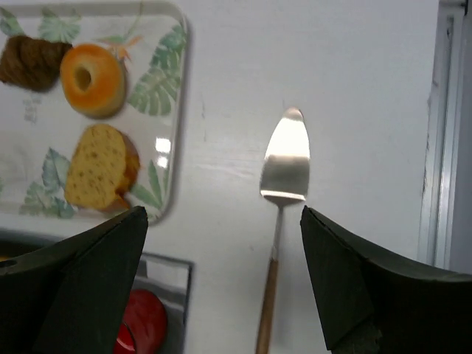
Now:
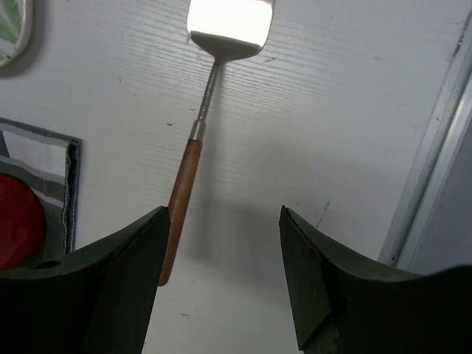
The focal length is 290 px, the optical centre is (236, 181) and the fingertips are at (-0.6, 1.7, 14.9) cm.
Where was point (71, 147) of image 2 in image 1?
[190, 267]
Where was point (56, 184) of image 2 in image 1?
[179, 293]
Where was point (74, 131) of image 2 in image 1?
[189, 257]
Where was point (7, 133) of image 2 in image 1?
[149, 262]
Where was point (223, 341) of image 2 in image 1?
out of view
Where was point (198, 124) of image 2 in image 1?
[274, 249]
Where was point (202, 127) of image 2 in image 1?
[277, 251]
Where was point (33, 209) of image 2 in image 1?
[160, 313]
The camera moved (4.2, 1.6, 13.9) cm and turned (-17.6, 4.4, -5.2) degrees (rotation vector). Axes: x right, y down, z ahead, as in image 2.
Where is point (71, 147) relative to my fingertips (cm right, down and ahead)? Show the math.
Same point in image 1: (190, 267)
Lens distortion: small
Corrected for the turn = (190, 267) rotated by (17.6, -4.4, 5.2) degrees = (166, 171)
Disparity in x = 166 - 71 = 95 px
Pixels from centre = 166 - 236 = -70 px
Depth = (focal length × move right - pixels from centre × move ahead) / disparity = (290 × 4.2 - (-70) × 13.9) / 95 = (1218 - (-973)) / 95 = 2191 / 95 = 23.1 cm
Right of the camera ≈ -13.3 cm
Down from the camera ≈ -2.8 cm
Offset = (right, down, depth) - fingertips = (-13.3, -2.8, 23.1) - (-0.6, 1.7, 14.9) = (-12.7, -4.5, 8.2) cm
Between the fingers? no
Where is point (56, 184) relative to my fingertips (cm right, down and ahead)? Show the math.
Same point in image 1: (179, 293)
Lens distortion: small
Corrected for the turn = (179, 293) rotated by (17.6, -4.4, 5.2) degrees = (154, 194)
Disparity in x = 154 - 56 = 98 px
Pixels from centre = 154 - 236 = -82 px
Depth = (focal length × move right - pixels from centre × move ahead) / disparity = (290 × 4.2 - (-82) × 13.9) / 98 = (1218 - (-1139.8)) / 98 = 2357.8 / 98 = 24.1 cm
Right of the camera = (x - centre x) × depth / focal length = (56 - 236) × 24.1 / 290 = -15.0 cm
Down from the camera = (y - centre y) × depth / focal length = (184 - 181) × 24.1 / 290 = 0.2 cm
Offset = (right, down, depth) - fingertips = (-15.0, 0.2, 24.1) - (-0.6, 1.7, 14.9) = (-14.4, -1.5, 9.2) cm
Between the fingers? no
